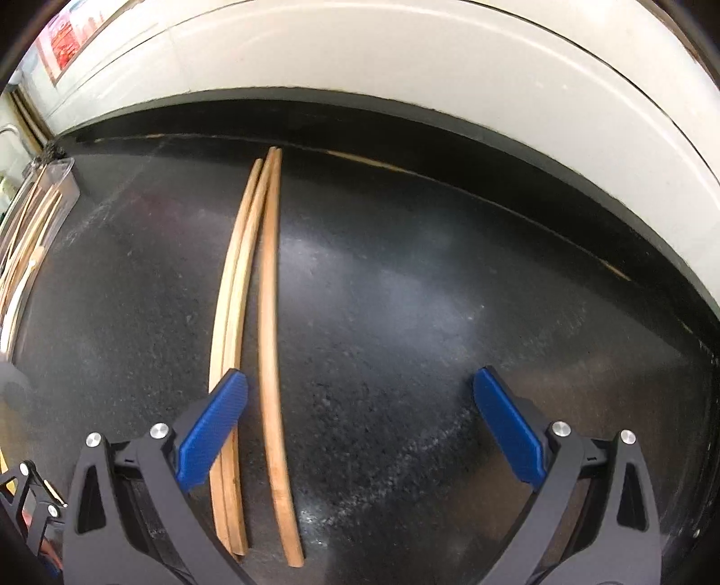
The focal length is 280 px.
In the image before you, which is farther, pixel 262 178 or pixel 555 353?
pixel 262 178

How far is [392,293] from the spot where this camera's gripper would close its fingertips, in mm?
40

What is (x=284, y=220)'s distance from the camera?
0.149 meters

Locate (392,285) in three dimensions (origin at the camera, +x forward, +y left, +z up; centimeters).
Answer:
(13.5, -1.5, 0.5)

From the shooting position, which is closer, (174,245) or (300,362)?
(300,362)

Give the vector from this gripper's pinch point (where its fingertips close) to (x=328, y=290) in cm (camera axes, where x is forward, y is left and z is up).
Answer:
(0.4, 1.7, 3.9)

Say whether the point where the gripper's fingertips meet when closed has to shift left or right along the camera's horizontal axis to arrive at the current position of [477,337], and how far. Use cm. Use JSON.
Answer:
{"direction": "right", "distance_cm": 5.5}

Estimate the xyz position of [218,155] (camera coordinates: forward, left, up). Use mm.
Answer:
(175, 112, 110)

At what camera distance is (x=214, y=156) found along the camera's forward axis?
17.6cm

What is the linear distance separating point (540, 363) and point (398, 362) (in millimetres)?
77

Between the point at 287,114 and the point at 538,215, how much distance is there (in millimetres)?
181

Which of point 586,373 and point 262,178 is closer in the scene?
point 586,373

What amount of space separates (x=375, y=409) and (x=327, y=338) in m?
0.039

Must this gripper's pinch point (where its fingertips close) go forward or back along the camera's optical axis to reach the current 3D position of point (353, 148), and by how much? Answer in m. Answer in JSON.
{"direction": "forward", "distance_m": 0.035}

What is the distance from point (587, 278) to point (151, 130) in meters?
0.425

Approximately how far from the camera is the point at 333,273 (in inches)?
5.38

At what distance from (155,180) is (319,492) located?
0.253 metres

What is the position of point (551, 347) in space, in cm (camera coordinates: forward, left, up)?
(12.2, -10.3, -2.7)

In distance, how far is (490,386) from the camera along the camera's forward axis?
0.097 metres

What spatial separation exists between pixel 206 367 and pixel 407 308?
0.338 feet

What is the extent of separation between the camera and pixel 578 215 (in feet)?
0.429

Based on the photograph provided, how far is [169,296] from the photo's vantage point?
13.1cm

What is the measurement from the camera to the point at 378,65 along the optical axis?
4.59 inches

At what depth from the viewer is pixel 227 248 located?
0.143 m

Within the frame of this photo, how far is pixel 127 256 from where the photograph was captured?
0.142 meters
